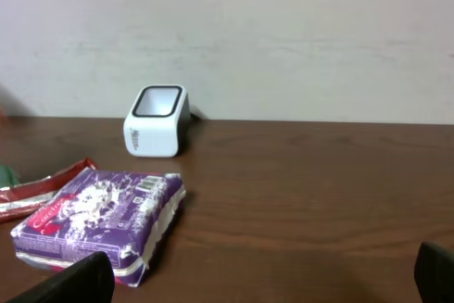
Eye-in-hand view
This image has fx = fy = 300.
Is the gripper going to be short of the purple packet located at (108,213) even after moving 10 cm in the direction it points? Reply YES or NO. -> YES
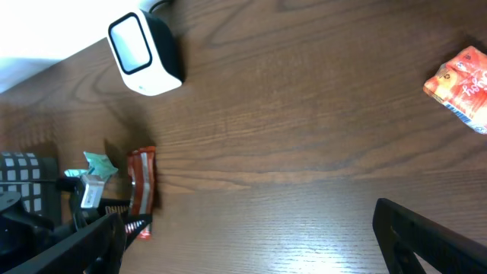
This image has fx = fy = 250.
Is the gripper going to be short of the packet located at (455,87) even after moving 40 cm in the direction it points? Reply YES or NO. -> NO
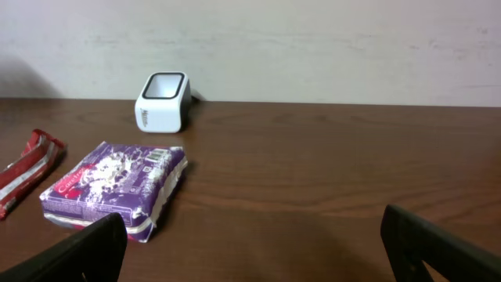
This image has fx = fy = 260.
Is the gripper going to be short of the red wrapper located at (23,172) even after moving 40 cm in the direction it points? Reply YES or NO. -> NO
